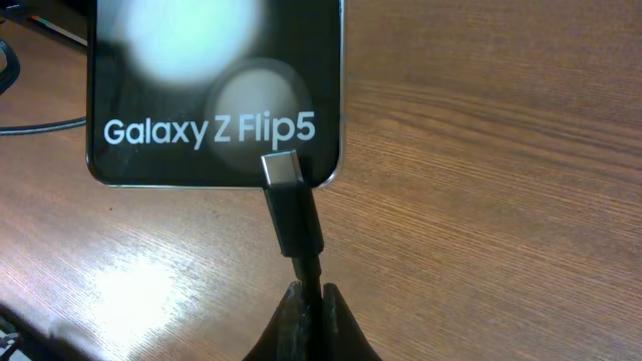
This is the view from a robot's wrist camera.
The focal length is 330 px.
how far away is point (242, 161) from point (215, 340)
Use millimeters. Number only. 270
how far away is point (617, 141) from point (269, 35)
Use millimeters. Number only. 263
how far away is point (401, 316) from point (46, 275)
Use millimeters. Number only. 403
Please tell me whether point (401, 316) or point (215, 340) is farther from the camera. point (215, 340)
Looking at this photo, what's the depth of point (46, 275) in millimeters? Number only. 377
